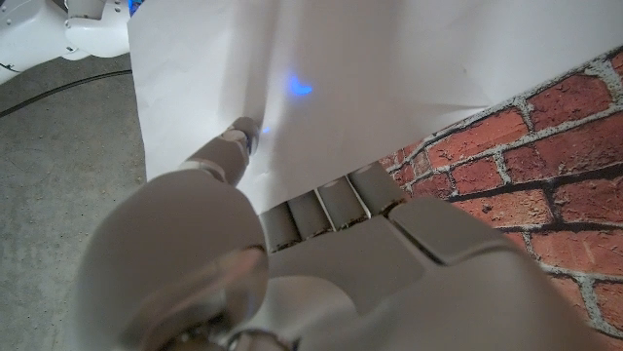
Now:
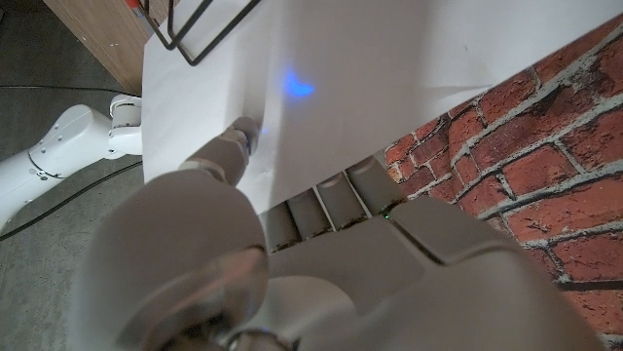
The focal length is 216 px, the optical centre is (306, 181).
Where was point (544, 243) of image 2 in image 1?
[447, 168]
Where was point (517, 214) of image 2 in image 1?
[434, 147]
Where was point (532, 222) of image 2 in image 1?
[443, 152]
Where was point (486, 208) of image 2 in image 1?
[417, 144]
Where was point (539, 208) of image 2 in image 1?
[449, 140]
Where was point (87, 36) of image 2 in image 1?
out of view
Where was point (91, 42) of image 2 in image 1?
out of view
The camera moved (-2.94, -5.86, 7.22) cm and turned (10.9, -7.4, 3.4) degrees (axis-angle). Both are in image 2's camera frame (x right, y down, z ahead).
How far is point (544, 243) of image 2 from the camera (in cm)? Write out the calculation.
In image 1: (447, 168)
Lens distortion: small
Without the rotation = (447, 168) rotated by (-10.9, 7.4, -3.4) degrees = (491, 200)
Parallax in x = 491 - 544 = -53 px
Pixels from centre = 491 - 306 = 185 px
Depth = (focal length * move right - pixels from centre * move ahead) / parallax = (216 * (-2.94) - 185 * 7.22) / (-53) = (-635.04 - 1335.7) / (-53) = -1970.74 / (-53) = 37.2 cm
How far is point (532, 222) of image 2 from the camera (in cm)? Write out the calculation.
In image 1: (443, 152)
Lens distortion: small
Without the rotation = (443, 152) rotated by (-10.9, 7.4, -3.4) degrees = (483, 183)
Parallax in x = 483 - 532 = -49 px
Pixels from centre = 483 - 306 = 177 px
Depth = (focal length * move right - pixels from centre * move ahead) / parallax = (216 * (-2.94) - 177 * 7.22) / (-49) = (-635.04 - 1277.94) / (-49) = -1912.98 / (-49) = 39.0 cm
